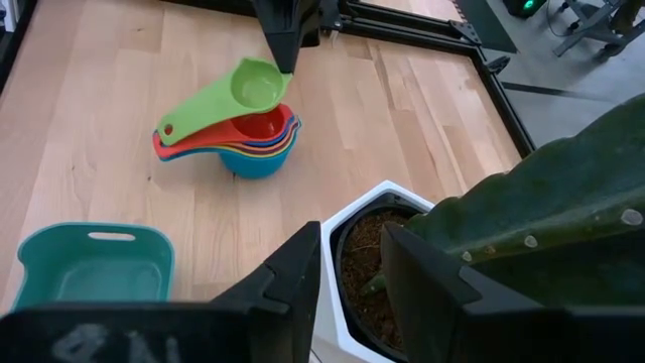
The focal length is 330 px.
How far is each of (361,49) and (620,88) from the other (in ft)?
11.91

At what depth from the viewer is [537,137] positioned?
2173 mm

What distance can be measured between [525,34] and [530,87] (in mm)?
771

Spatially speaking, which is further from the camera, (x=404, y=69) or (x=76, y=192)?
(x=404, y=69)

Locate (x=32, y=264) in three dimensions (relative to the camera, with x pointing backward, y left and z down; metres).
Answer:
(-0.239, 0.215, 0.063)

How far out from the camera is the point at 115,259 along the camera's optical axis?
290mm

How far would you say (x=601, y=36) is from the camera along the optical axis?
2.84 meters

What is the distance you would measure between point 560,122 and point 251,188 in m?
2.75

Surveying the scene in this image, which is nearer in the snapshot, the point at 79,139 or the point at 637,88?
the point at 79,139

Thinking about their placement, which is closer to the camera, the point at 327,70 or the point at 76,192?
the point at 76,192

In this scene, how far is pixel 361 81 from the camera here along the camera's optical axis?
0.53 metres

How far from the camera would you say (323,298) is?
0.694 ft

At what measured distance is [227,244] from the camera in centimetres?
33.3

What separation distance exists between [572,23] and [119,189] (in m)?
4.11

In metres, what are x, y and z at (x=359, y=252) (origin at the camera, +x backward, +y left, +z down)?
(-0.240, -0.028, 0.053)

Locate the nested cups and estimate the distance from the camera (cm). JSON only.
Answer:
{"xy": [247, 141], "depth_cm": 32.1}

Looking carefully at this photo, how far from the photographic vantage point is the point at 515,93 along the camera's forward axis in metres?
2.37

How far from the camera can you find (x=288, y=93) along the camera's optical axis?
464 mm
